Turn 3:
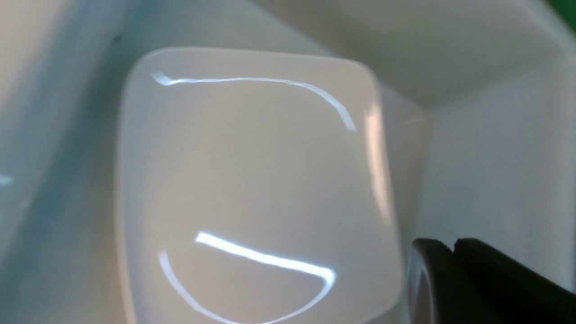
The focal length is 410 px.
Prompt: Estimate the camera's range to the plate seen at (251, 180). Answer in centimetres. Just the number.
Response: 33.2

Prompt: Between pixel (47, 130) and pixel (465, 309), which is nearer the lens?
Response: pixel (465, 309)

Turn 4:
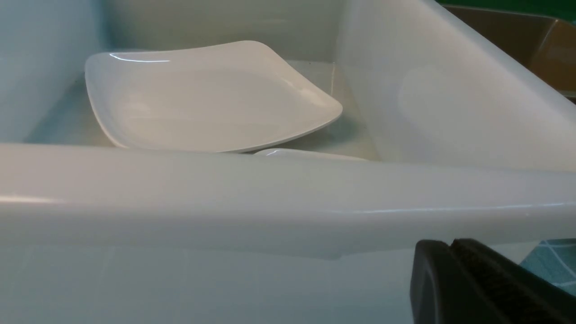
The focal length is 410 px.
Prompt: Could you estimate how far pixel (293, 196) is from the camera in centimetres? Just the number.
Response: 12.5

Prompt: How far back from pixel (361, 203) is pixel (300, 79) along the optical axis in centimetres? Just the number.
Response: 38.5

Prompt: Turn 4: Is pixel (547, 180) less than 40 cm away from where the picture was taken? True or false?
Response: True

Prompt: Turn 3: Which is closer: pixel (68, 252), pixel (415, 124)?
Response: pixel (68, 252)

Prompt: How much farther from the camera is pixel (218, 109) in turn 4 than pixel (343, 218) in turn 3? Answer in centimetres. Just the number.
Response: 7.6

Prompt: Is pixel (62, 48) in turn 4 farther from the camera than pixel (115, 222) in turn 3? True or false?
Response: True

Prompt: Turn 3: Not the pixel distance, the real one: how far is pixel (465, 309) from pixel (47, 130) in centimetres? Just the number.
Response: 25.5

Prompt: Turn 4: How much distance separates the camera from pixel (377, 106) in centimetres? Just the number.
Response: 42.2

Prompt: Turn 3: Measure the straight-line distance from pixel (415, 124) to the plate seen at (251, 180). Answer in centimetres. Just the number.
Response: 21.3

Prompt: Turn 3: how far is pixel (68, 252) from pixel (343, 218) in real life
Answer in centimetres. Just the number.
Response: 22.1

